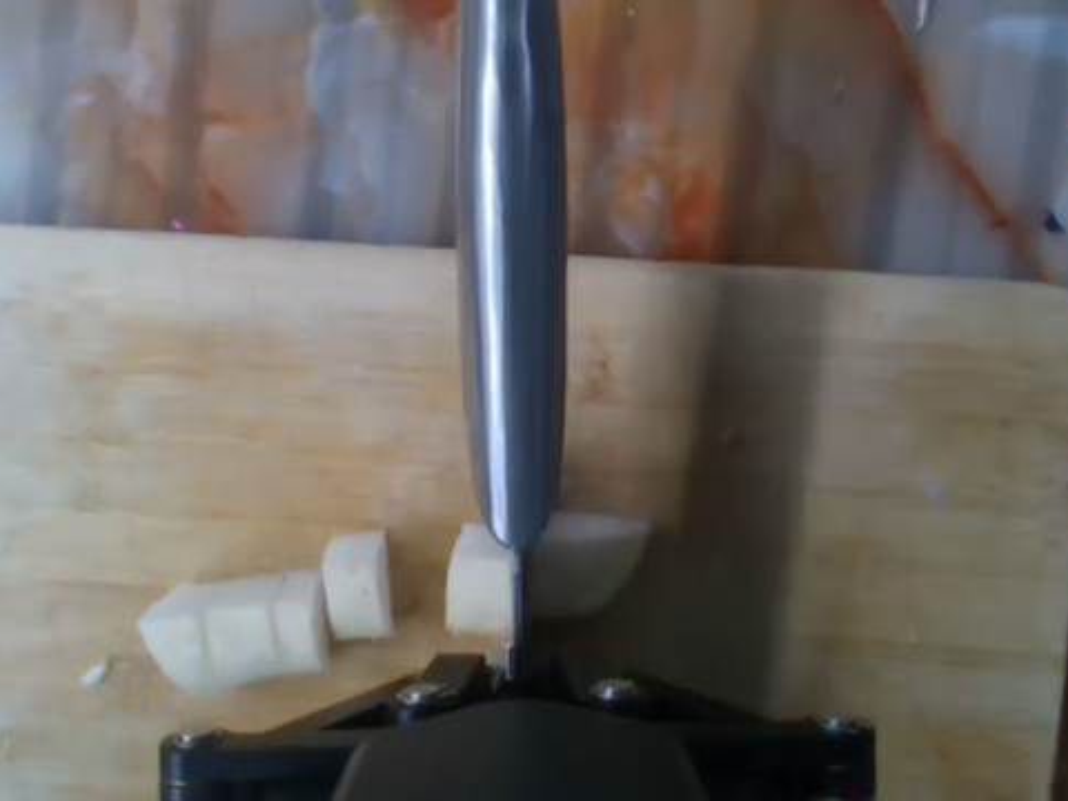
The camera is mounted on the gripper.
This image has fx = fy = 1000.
If the image were flipped top to bottom before planning, on which side, right or left, would the wooden cutting board near (172,401) appear?
Left
Which direction, right or left, would a camera pan that heads toward the small slice near (301,624)?
Left
